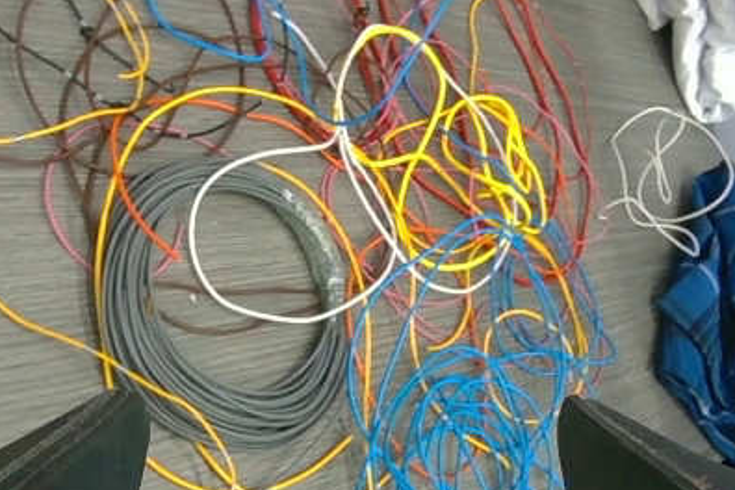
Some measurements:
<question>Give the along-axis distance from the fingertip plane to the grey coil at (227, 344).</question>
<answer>The forward offset of the grey coil at (227, 344) from the gripper's fingertips along the tool axis is 0.104 m.</answer>
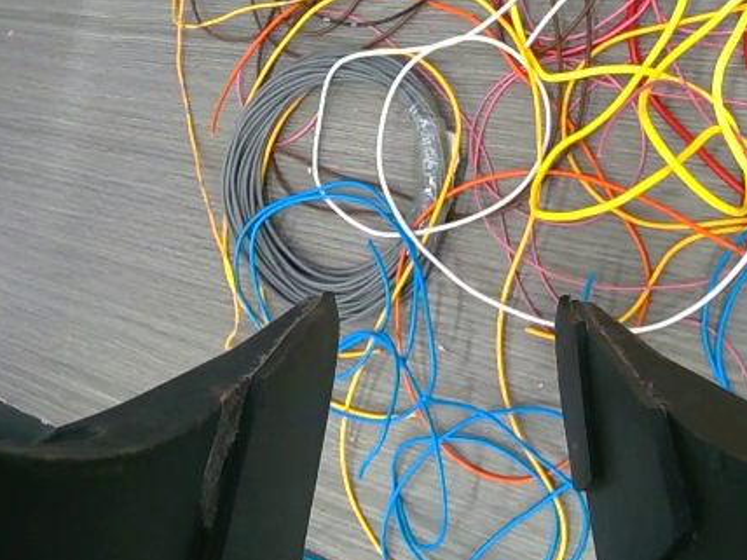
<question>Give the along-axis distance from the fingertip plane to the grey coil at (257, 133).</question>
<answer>The forward offset of the grey coil at (257, 133) from the gripper's fingertips along the tool axis is 0.160 m.</answer>
